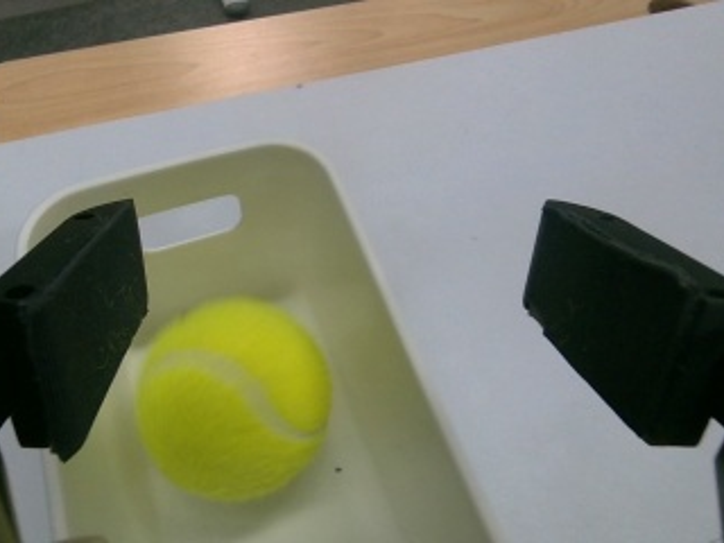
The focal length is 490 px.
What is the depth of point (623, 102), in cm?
32.3
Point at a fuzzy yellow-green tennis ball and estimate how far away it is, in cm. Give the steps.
Position in the image: (234, 401)
Edge pixels: (233, 299), (233, 501)
Size in pixels = 501 - 299 = 202 px
True size: about 6.9 cm
Depth = focal length * true size / size in pixels = 490 * 6.9 / 202 = 16.7 cm
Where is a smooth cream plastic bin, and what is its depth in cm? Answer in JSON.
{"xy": [270, 247], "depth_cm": 20.6}
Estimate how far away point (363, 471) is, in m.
0.201
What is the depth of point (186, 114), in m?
0.298
